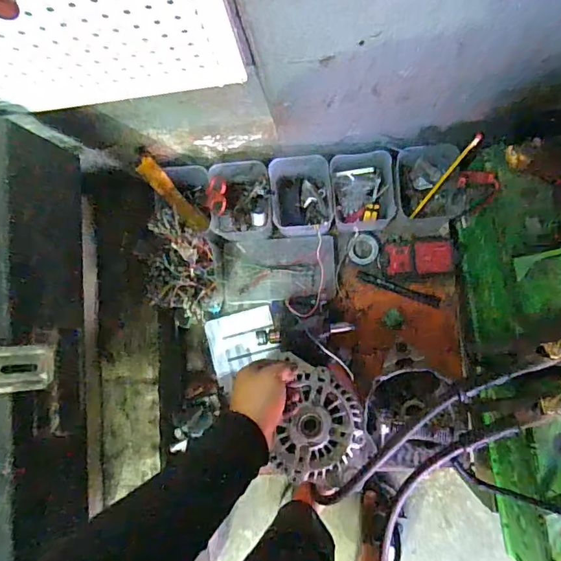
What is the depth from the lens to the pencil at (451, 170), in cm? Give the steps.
Opposite edges: (483, 132), (409, 218)
Actual span parallel to the image plane ≈ 16.0 cm
Span in pixels = sqrt((483 - 409)^2 + (218 - 132)^2) = 113 px
Focal length ≈ 460 px
Distance from the camera = focal length * actual span / span in pixels = 460 * 16.0 / 113 = 65.1 cm
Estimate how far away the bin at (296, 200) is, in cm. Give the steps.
Opposite edges: (300, 155), (300, 236)
Actual span parallel to the image plane ≈ 12.2 cm
Span in pixels = 236 - 155 = 81 px
Distance from the camera = focal length * actual span / span in pixels = 460 * 12.2 / 81 = 69.3 cm
